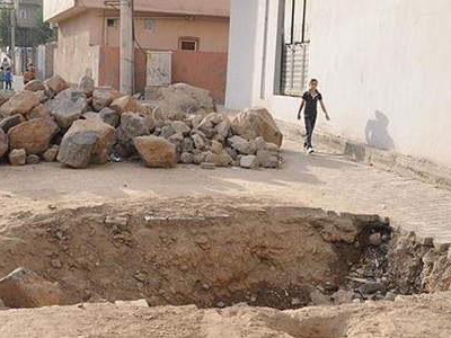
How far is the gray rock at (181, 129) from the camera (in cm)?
1036.7
